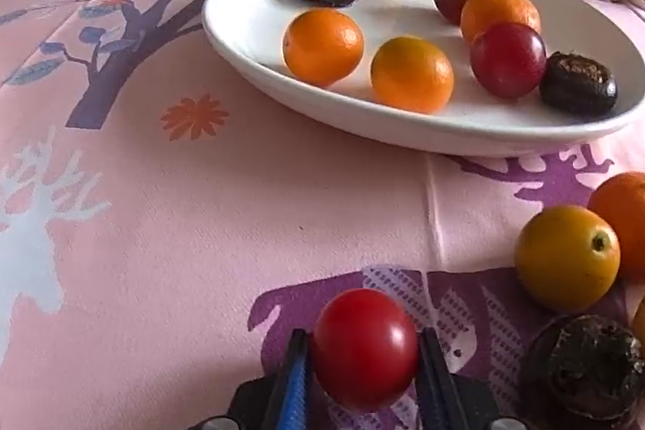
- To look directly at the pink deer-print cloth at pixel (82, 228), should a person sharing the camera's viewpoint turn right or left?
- Left.
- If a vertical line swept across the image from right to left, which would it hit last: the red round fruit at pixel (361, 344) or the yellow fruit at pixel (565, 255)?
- The red round fruit.
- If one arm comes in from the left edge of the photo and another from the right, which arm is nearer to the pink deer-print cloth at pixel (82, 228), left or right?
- Left.
